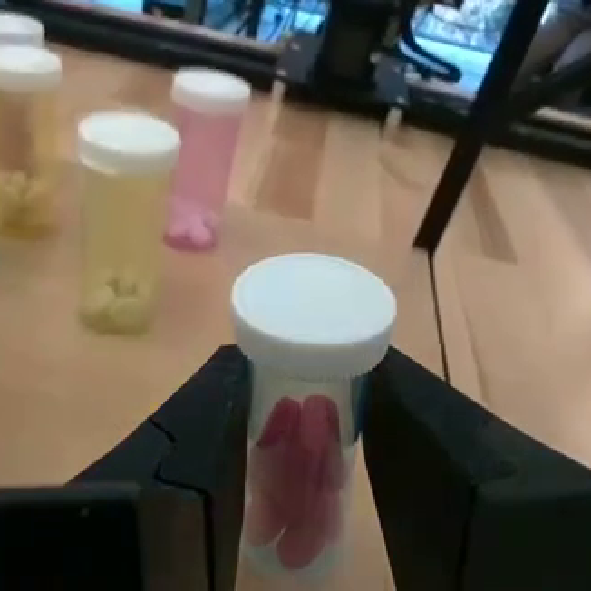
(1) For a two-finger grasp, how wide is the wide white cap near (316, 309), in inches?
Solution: About 1.0 in.
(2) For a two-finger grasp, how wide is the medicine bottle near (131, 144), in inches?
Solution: About 0.9 in.
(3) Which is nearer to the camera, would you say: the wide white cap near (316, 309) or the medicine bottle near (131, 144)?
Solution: The wide white cap.
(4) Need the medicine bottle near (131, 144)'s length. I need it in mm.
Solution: About 66 mm.
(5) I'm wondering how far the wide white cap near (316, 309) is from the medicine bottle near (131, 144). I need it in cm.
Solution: About 7.7 cm.
